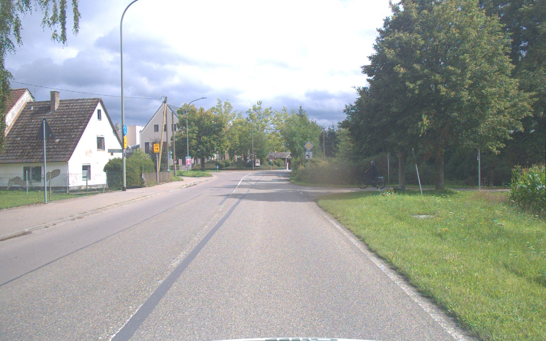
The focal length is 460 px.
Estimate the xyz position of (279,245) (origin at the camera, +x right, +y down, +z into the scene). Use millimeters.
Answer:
(46, 1440, 8867)

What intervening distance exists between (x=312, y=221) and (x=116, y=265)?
6688 millimetres

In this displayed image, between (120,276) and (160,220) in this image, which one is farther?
(160,220)

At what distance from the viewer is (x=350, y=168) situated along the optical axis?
35436 millimetres

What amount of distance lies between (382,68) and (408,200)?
25.9 feet

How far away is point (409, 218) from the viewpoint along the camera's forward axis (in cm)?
1246

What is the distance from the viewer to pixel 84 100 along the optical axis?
40079mm

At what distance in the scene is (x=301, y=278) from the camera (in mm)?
6486

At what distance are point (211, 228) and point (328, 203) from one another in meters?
6.71

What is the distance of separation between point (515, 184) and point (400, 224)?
9.00 meters

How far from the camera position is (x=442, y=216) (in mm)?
13138

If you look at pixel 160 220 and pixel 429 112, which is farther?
pixel 429 112

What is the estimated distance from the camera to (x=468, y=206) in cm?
1492

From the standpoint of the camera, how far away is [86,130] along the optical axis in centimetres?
3797

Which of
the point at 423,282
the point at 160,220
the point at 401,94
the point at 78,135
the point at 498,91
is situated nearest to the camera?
the point at 423,282

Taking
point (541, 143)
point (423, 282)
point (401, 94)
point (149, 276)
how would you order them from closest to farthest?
point (423, 282) → point (149, 276) → point (401, 94) → point (541, 143)

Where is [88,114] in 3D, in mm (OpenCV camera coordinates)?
(-15993, -4333, 38846)

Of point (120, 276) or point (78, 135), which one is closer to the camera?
point (120, 276)

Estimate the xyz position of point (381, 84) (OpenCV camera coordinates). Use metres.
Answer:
(4.84, -3.69, 21.31)

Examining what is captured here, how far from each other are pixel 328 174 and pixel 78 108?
2221cm

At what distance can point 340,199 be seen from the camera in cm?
1926

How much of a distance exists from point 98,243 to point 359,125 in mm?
16553

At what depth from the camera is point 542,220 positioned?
12435mm
